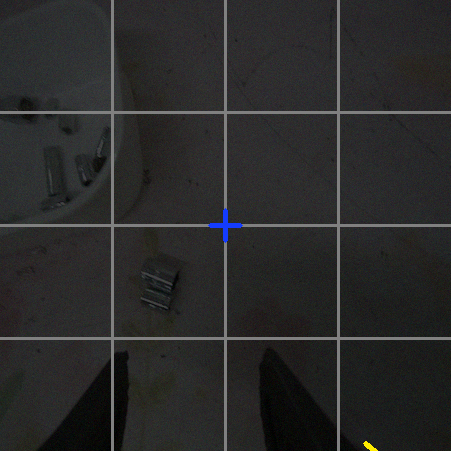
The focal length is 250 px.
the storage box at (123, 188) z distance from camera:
17.0 cm
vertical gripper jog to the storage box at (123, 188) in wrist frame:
Up: 3.1 cm
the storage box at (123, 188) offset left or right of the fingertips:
Left: 4.7 cm
